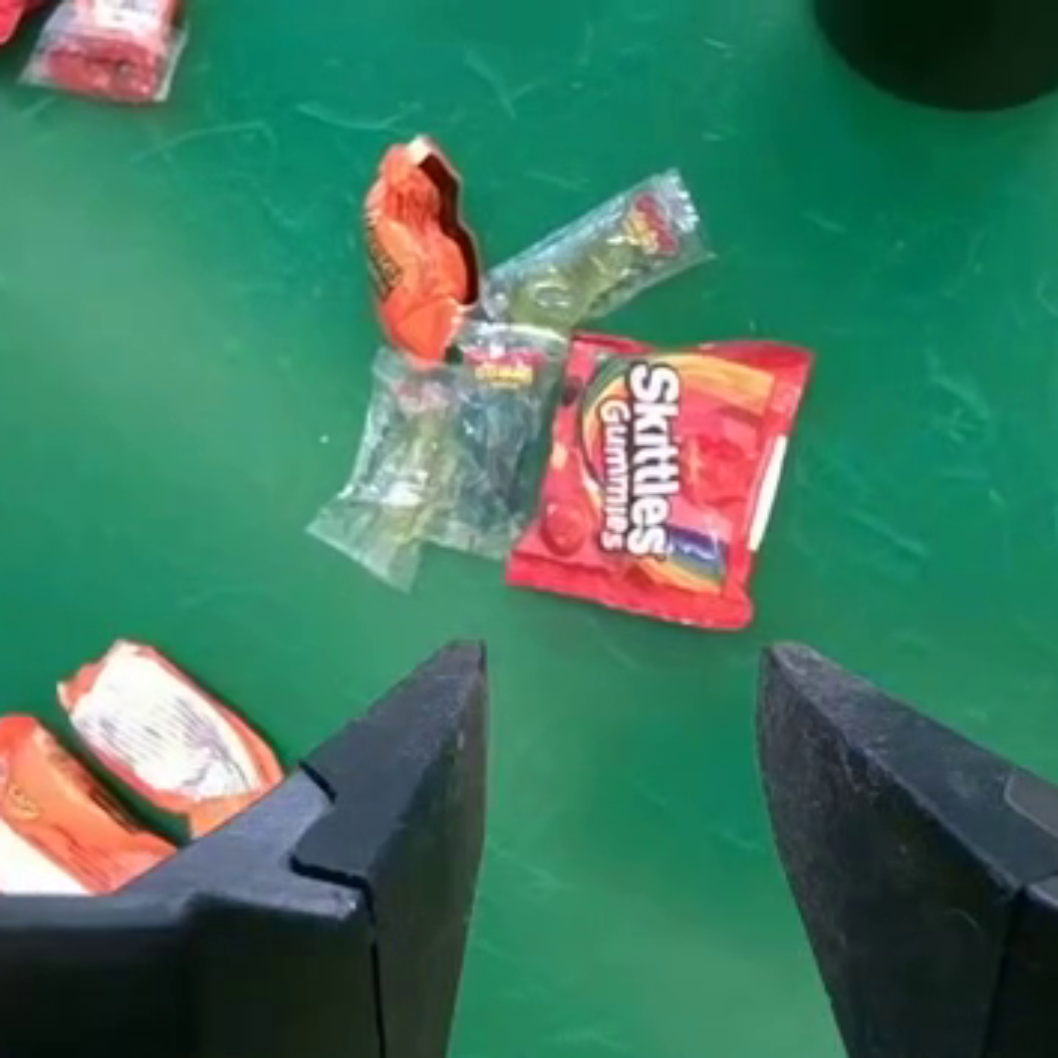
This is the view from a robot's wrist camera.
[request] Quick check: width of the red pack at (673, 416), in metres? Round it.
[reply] Around 0.07 m
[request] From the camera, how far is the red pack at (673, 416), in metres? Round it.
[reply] Around 0.30 m
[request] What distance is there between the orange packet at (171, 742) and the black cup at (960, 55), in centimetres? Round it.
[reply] Around 33 cm
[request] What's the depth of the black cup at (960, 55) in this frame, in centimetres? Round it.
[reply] Around 30 cm
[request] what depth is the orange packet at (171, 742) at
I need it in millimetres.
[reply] Around 305 mm
